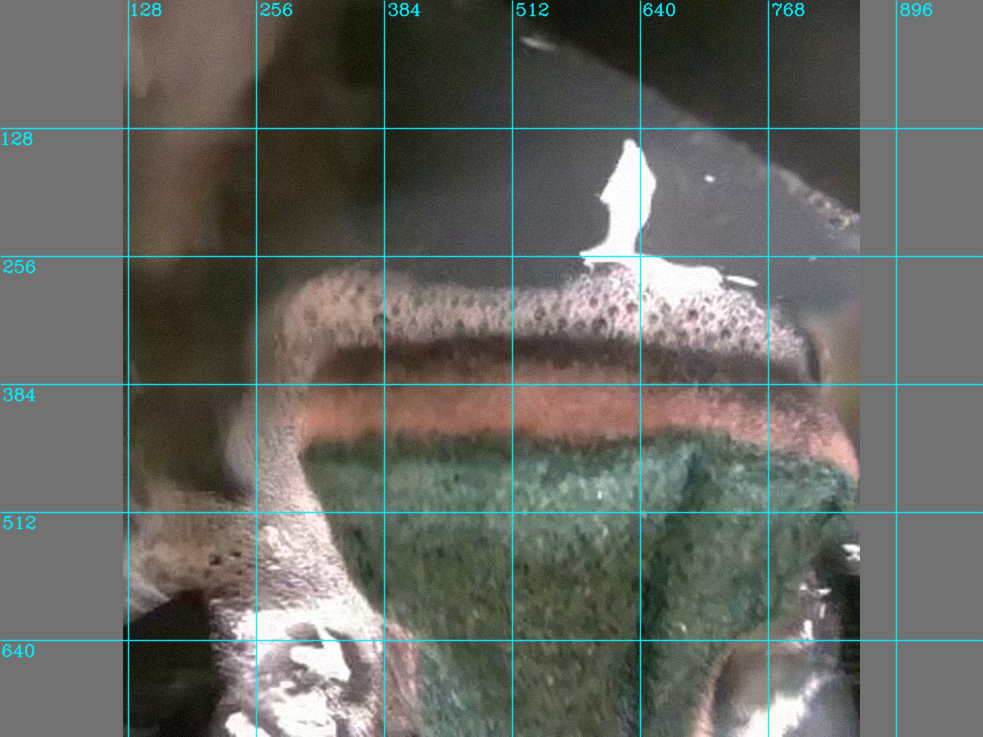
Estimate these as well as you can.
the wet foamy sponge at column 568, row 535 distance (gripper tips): 3.1 centimetres.
